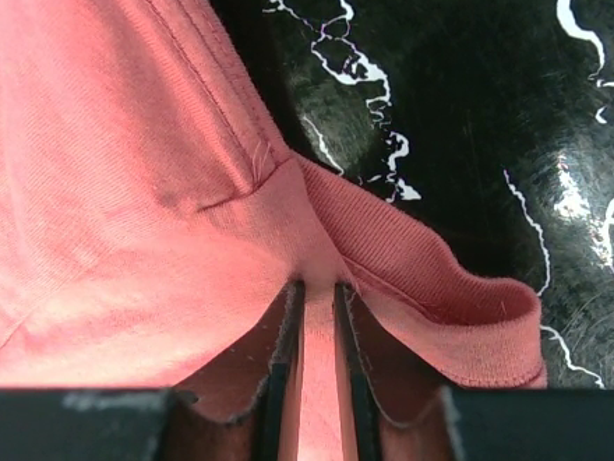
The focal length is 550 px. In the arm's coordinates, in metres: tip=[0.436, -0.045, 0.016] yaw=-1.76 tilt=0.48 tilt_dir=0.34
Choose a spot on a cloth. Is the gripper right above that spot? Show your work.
Cloth: at (96, 208)
Going straight down, the gripper lands at: (317, 296)
Error right in the image ~ -0.058 m
Error up in the image ~ 0.023 m
Image right, in the arm's axes = (cos(yaw), sin(yaw)) = (cos(-1.76), sin(-1.76)) = (-0.188, -0.982)
Image up, in the arm's axes = (-sin(yaw), cos(yaw)) = (0.982, -0.188)
Move = error right * image right + error up * image up = -0.058 * (-0.188, -0.982) + 0.023 * (0.982, -0.188) = (0.033, 0.053) m
Target = tip + move = (0.436, -0.045) + (0.033, 0.053) = (0.469, 0.008) m
Distance to move = sqrt(0.033**2 + 0.053**2) = 0.062 m
Lined up (within 0.02 m)? 0.062 >= 0.02, so no
